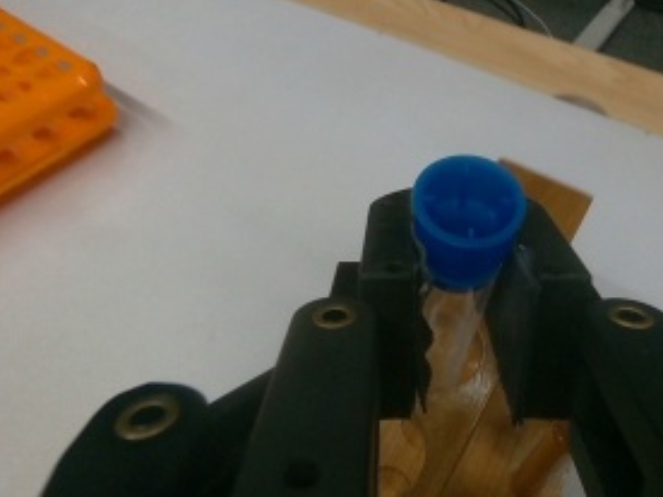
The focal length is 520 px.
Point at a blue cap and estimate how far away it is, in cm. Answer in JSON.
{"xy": [467, 190], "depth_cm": 8.5}
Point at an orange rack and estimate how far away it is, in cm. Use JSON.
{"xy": [3, 104], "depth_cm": 26.1}
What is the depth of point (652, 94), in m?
0.379
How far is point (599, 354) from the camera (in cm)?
6.6
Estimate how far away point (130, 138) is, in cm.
31.5
